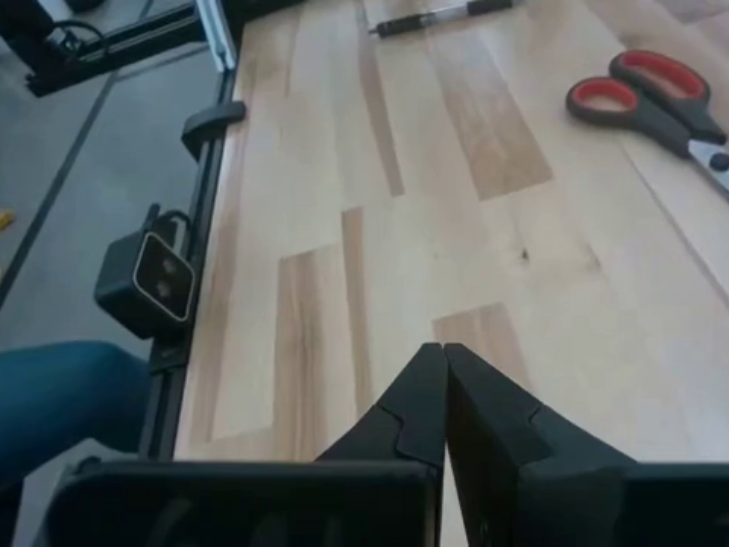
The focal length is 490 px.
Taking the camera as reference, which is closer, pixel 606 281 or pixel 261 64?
pixel 606 281

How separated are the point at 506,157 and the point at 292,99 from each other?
0.218 meters

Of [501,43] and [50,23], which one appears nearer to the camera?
[501,43]

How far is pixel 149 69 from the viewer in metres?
3.093

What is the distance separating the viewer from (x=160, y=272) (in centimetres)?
28.5

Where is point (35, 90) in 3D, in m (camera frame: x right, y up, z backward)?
(-0.412, 0.230, -0.641)

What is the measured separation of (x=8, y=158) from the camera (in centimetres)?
289.5

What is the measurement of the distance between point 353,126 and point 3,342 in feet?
6.478

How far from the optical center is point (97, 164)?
2487 mm

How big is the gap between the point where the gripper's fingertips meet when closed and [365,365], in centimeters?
14.4

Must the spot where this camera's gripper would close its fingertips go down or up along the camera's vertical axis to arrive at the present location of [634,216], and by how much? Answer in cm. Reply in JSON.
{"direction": "up", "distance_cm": 5.0}

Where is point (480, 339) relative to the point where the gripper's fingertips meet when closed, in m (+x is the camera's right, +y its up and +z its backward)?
(0.040, -0.013, -0.129)

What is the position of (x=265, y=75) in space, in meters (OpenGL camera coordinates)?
(-0.097, 0.194, -0.489)

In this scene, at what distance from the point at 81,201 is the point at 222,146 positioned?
7.289 ft

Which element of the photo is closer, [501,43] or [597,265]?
[597,265]

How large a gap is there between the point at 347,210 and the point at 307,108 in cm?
14.4

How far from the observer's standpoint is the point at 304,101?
43.4cm

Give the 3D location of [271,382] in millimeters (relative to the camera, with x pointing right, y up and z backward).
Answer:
(-48, -57, -261)

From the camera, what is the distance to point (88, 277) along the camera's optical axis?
190.7 centimetres

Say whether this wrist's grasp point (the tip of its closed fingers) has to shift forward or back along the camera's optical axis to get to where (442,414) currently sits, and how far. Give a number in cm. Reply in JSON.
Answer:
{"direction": "back", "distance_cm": 3.7}

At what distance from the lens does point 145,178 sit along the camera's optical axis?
2.248 meters

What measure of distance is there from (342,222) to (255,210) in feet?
0.244

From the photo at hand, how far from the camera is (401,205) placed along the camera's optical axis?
0.313m

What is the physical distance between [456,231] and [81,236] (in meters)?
2.212

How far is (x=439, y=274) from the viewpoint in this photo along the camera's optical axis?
269mm

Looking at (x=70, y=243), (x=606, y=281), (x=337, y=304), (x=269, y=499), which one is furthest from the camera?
(x=70, y=243)

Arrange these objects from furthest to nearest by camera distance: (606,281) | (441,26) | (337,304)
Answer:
1. (441,26)
2. (337,304)
3. (606,281)
